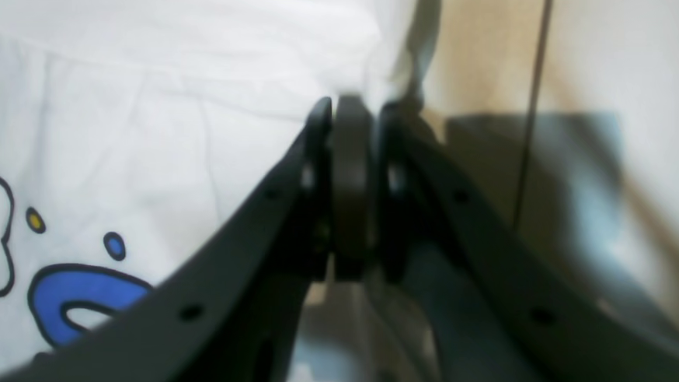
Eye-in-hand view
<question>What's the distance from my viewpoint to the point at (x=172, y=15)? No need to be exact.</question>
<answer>The range from the camera to the point at (x=172, y=15) is 0.14 metres.</answer>
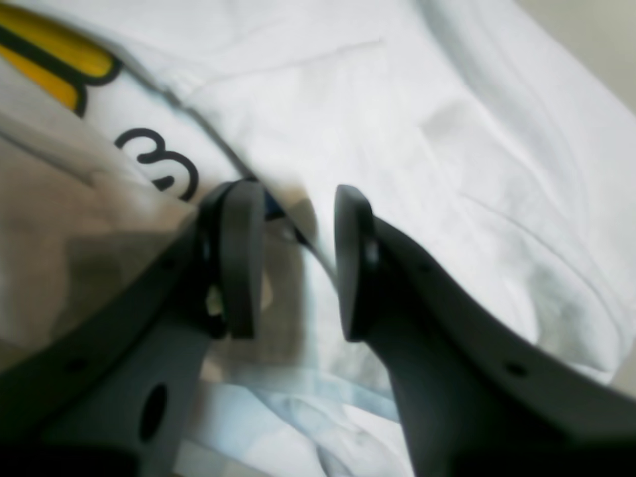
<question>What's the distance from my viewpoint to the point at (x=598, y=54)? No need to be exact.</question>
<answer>The range from the camera to the point at (x=598, y=54) is 0.17 metres.</answer>
